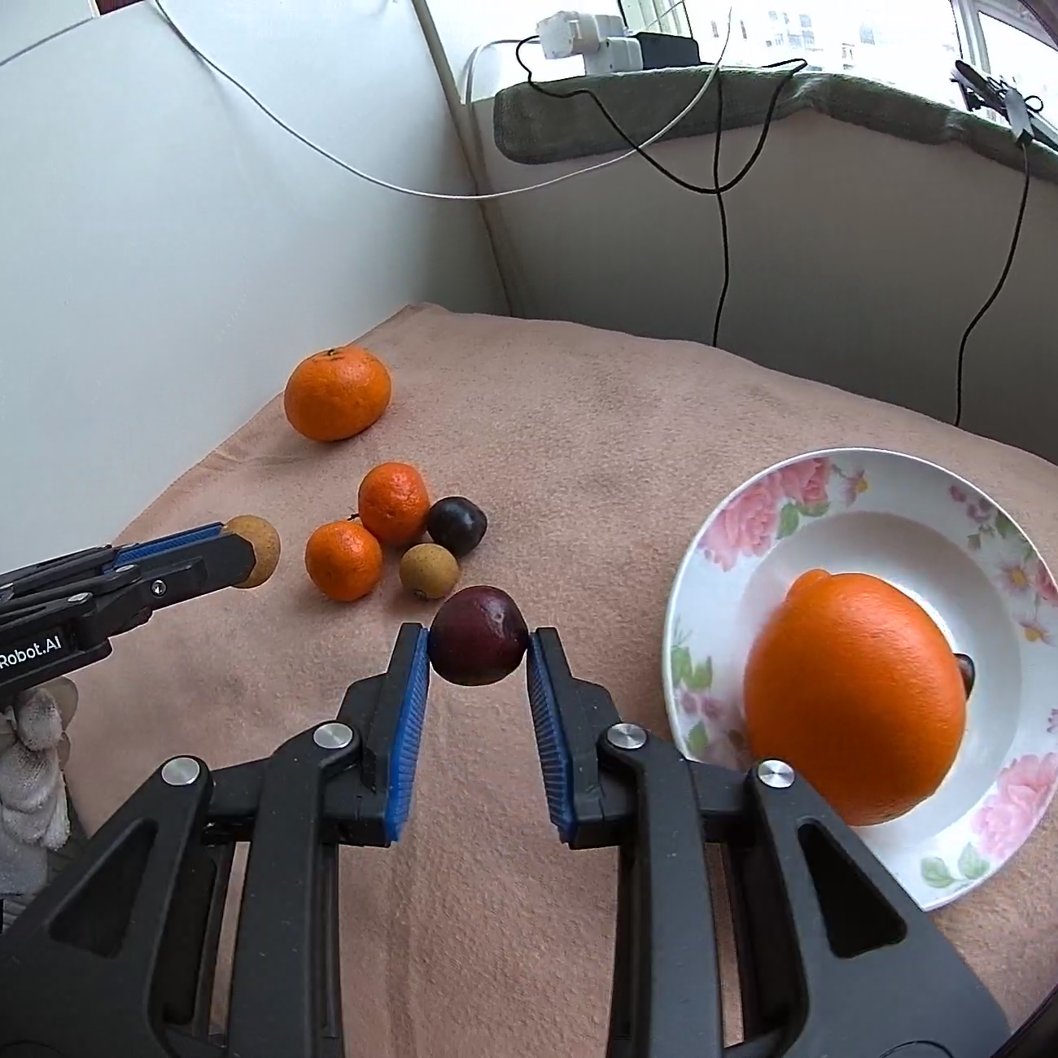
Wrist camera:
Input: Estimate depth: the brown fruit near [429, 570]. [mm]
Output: 209 mm.
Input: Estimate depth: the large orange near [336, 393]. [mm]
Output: 301 mm.
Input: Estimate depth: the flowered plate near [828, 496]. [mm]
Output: 167 mm.
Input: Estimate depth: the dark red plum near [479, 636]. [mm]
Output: 111 mm.
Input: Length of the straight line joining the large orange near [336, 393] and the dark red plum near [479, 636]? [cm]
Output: 23.3 cm.
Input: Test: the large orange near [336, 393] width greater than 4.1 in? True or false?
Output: False.
